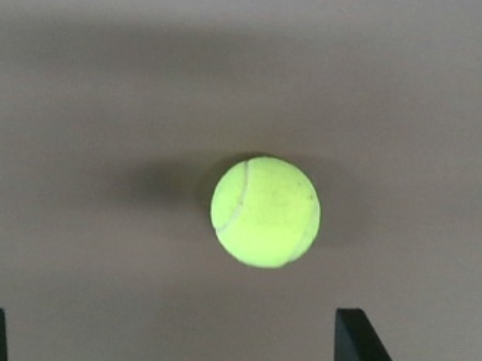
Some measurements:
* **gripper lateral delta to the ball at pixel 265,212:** Right: 4.3 centimetres.
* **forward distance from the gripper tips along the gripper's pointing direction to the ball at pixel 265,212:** 15.4 centimetres.
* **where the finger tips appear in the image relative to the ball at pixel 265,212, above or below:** Below.
